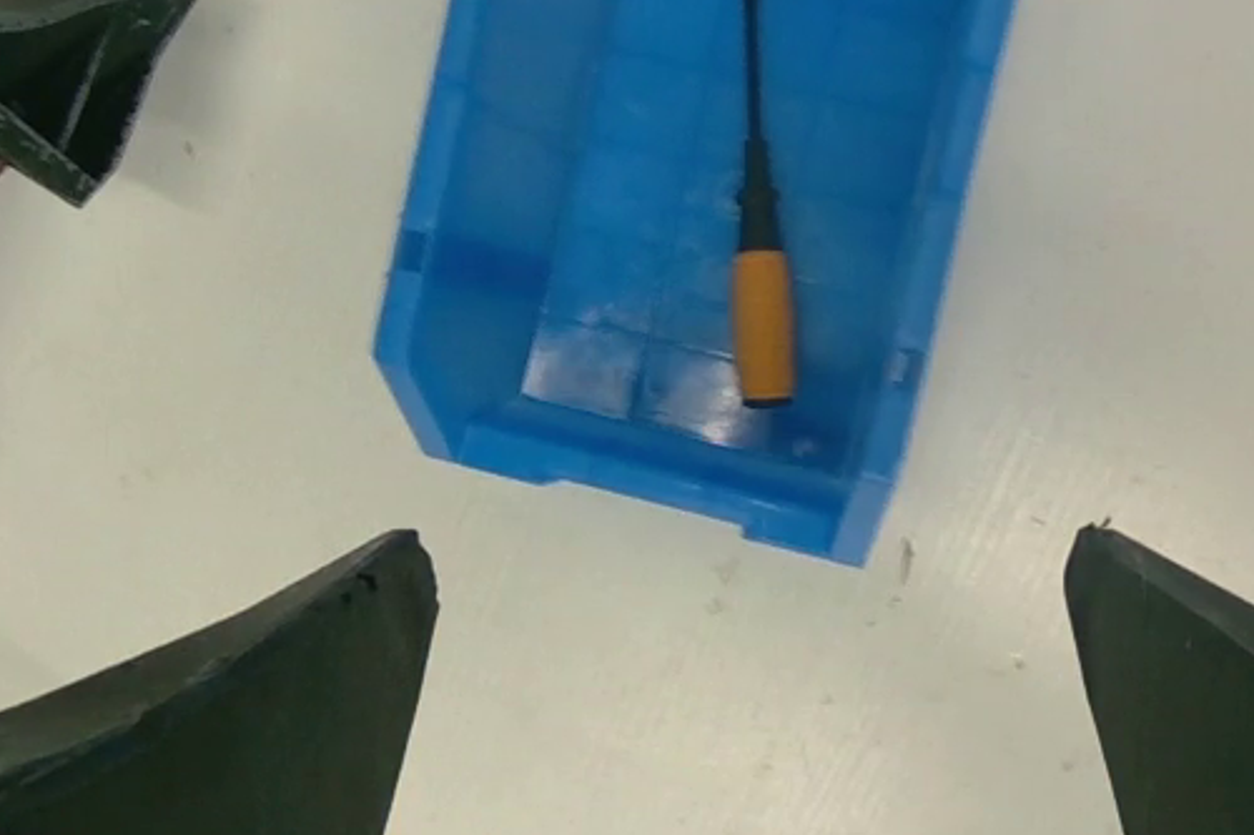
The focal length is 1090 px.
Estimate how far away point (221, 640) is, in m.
0.102
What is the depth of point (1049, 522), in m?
0.397
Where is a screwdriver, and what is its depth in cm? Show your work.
Location: (766, 357)
Endpoints: (744, 49), (768, 407)
Size in the image = sqrt((768 - 744)^2 + (407 - 49)^2) = 359 px
Actual size: about 13.1 cm
Depth = focal length * actual size / size in the image = 1090 * 13.1 / 359 = 39.8 cm
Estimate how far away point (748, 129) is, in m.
0.394
